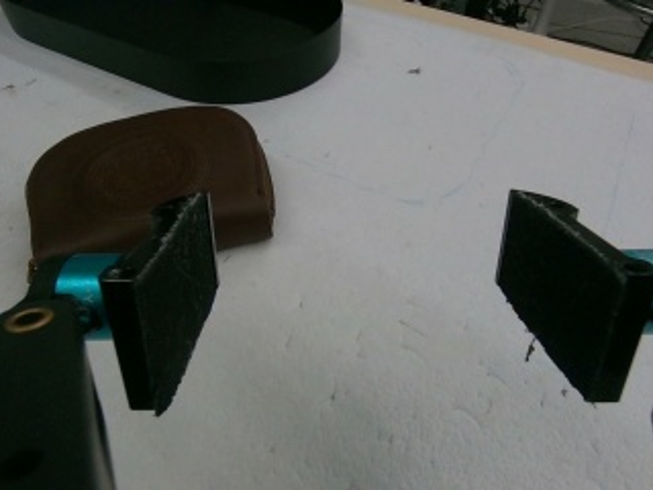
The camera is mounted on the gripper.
Comparing the point at (519, 352) and the point at (564, 192), the more distant object is the point at (564, 192).
Measured from the camera, the point at (449, 352) is 17.5 centimetres away.
The distance between the lens and the point at (437, 45) is 33.8 centimetres.
